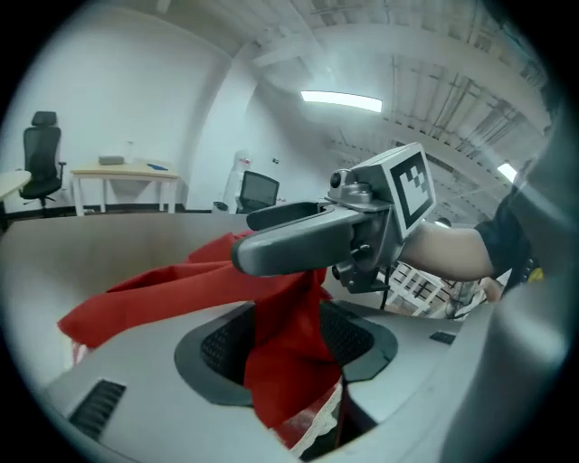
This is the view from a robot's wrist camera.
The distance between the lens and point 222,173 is 2.12m.
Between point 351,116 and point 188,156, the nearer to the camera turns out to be point 188,156.
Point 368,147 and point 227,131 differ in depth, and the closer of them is point 227,131.
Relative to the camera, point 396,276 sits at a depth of 2.54m.
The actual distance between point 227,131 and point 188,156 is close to 0.71m.
